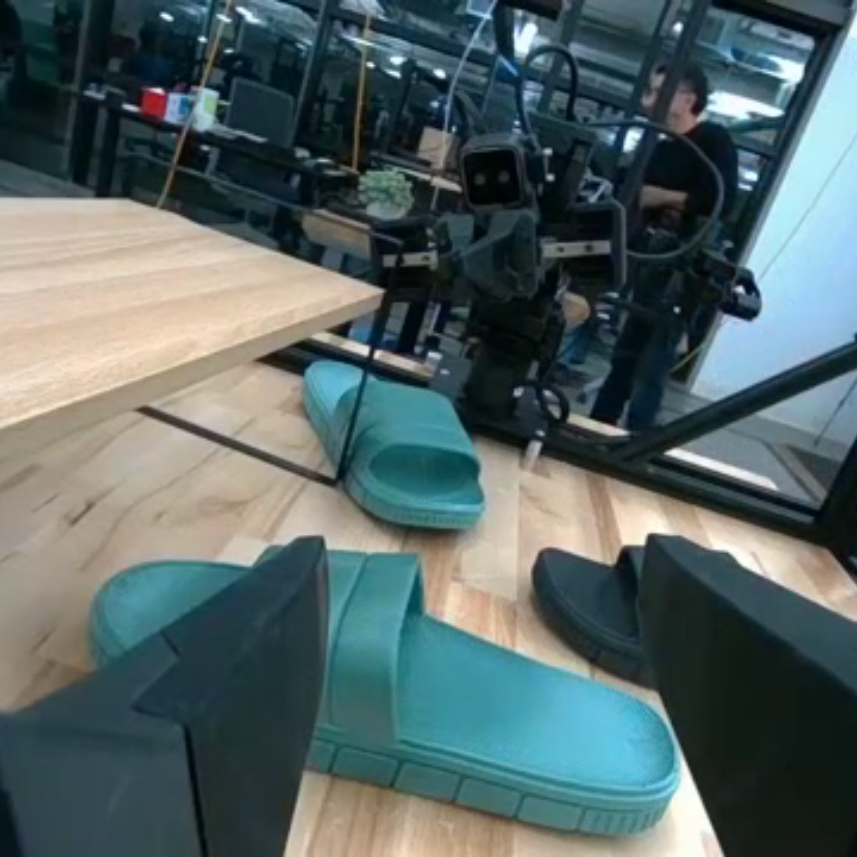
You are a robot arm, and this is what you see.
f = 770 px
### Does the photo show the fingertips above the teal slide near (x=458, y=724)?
yes

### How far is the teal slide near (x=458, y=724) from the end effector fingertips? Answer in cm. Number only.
23.9

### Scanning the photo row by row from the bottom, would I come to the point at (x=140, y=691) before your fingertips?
yes

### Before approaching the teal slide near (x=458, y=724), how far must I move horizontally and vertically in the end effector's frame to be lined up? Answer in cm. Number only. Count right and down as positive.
0.6, 17.0

